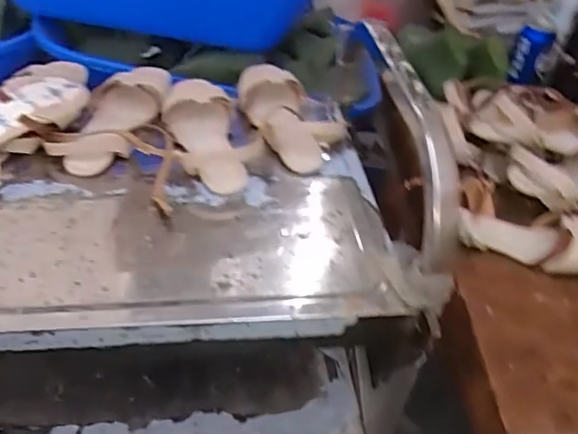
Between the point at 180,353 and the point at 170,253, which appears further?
the point at 180,353

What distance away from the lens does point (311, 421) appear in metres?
0.75

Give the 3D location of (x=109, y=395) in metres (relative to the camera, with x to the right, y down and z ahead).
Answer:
(-0.246, 0.244, 0.759)

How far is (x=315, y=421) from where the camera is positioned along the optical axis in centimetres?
74.9

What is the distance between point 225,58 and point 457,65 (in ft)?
1.46

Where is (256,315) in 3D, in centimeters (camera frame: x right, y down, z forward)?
(-3.1, 9.4, 52.8)

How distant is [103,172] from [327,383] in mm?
416

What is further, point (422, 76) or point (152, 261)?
point (422, 76)

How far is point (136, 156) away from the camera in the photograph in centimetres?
70.4

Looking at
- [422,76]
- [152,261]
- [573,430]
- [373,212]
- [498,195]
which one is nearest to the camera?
[573,430]

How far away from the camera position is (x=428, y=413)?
1174mm

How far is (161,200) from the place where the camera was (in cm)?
65.8

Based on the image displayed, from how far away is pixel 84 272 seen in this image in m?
0.56

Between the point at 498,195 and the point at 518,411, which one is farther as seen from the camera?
the point at 498,195

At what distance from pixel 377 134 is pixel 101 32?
135.6cm

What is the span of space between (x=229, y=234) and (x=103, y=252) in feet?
0.45

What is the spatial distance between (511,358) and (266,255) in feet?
0.89

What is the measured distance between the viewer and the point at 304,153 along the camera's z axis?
734 millimetres

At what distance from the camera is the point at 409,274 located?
0.54 m

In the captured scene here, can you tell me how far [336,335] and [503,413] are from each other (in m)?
0.17

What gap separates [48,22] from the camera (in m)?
0.98

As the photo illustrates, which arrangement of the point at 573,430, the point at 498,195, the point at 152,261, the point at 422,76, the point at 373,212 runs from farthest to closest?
the point at 422,76, the point at 498,195, the point at 373,212, the point at 152,261, the point at 573,430

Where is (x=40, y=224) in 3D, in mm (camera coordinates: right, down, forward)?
(-274, 8, 619)
